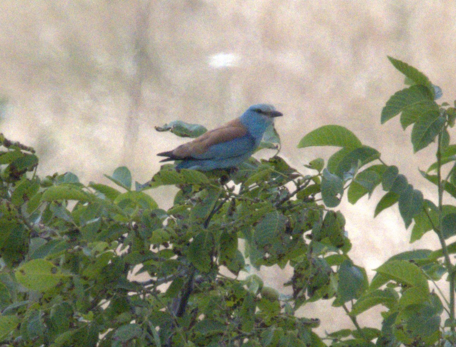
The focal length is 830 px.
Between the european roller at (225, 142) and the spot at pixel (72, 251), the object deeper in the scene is the european roller at (225, 142).
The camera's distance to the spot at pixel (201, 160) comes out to 202 centimeters.
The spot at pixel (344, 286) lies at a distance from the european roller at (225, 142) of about 72 centimeters.
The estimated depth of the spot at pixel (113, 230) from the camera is 142 centimeters.
